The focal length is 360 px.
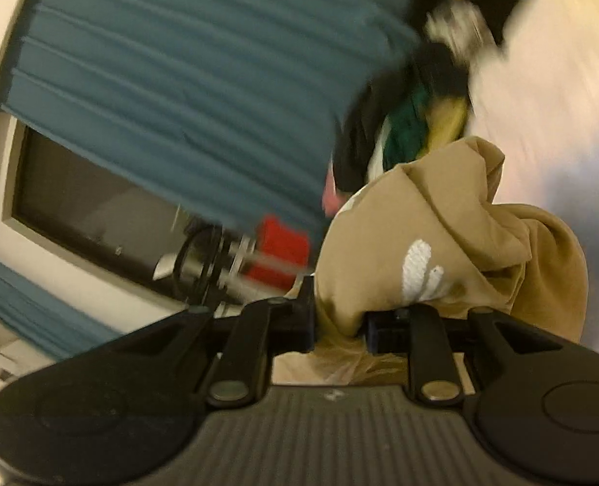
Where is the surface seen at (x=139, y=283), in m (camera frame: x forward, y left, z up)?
(1.950, 0.926, -0.251)

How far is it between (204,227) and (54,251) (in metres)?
1.161

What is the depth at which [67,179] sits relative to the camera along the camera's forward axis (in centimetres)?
169.1

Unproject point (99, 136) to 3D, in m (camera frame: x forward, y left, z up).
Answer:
(1.357, 0.886, 0.435)

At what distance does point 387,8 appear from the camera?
1.138 m

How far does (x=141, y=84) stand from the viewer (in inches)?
50.64

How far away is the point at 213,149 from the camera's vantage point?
1.412 meters

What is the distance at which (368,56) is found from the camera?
123.8 cm

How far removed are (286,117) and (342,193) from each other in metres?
0.428

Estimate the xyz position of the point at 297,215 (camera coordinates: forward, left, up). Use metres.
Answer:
(1.527, 0.009, 0.118)

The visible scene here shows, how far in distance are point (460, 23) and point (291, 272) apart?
1048 mm

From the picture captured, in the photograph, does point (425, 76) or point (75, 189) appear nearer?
point (425, 76)

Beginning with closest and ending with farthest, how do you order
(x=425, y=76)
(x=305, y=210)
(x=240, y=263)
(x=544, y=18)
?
(x=544, y=18) < (x=425, y=76) < (x=240, y=263) < (x=305, y=210)

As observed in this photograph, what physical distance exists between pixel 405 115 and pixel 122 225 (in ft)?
5.139

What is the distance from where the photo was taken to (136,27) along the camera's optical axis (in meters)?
1.171

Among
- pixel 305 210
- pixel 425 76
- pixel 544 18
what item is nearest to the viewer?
pixel 544 18

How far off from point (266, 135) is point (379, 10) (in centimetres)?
66.7

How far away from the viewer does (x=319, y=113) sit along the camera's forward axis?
4.461 feet

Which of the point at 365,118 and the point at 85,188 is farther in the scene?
the point at 85,188

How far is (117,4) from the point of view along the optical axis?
1115 millimetres

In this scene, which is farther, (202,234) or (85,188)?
(85,188)

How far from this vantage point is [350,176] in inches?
44.79

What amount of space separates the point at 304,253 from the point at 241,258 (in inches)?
8.90
